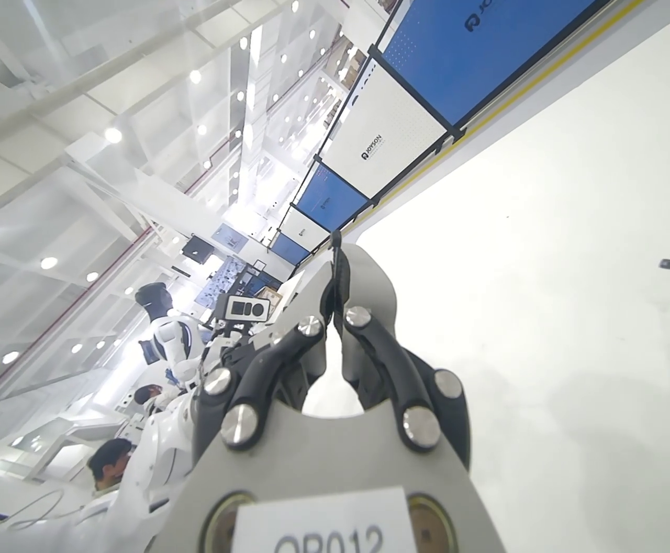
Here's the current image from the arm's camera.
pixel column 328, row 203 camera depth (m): 3.75
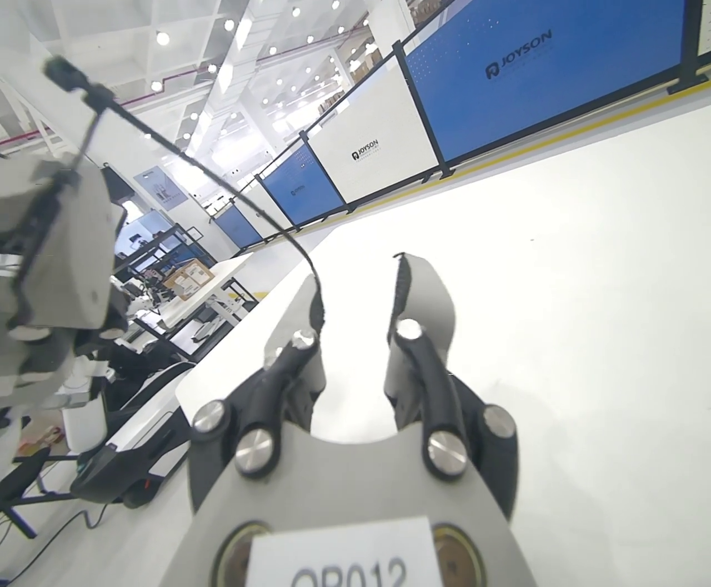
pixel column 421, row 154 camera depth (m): 2.45
